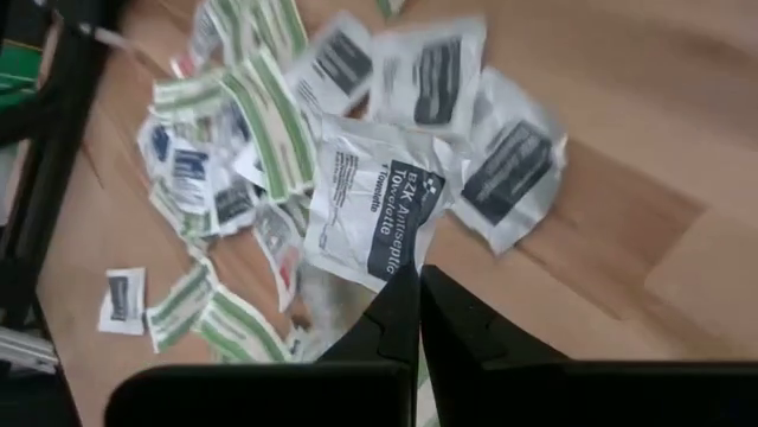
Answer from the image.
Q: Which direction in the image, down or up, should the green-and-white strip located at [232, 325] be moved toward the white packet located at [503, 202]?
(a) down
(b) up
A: b
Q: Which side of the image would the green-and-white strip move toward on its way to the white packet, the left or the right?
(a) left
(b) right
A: b
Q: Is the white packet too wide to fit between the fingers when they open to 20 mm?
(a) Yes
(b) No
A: a
